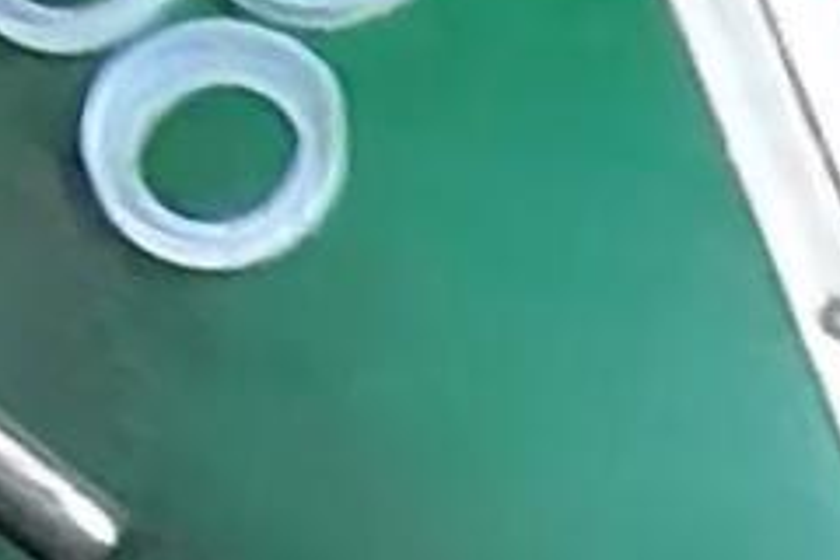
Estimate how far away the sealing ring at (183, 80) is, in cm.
52.4
